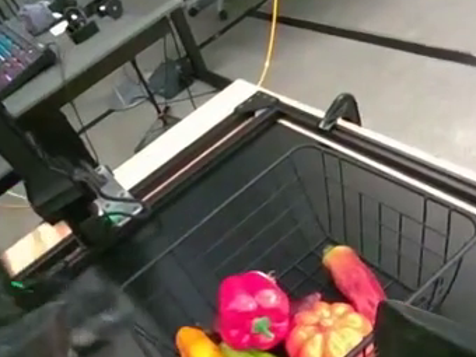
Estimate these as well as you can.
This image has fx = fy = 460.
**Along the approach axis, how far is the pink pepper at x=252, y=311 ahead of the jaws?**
287mm or so.

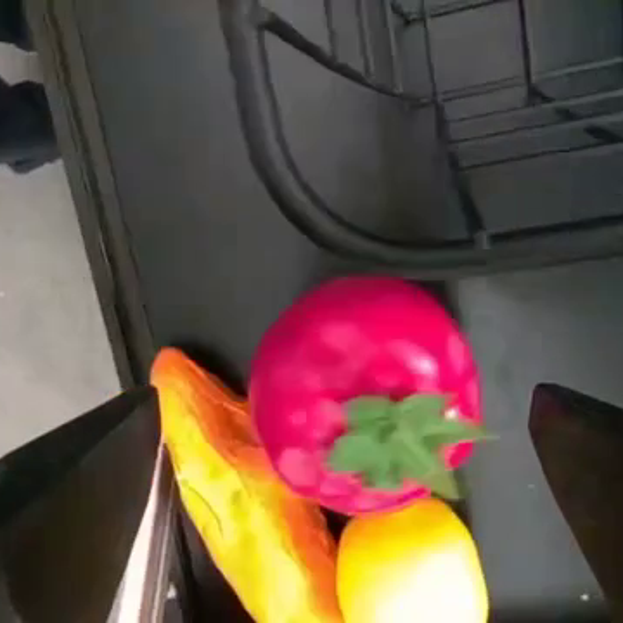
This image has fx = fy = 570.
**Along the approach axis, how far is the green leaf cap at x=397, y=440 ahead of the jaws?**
29mm or so.

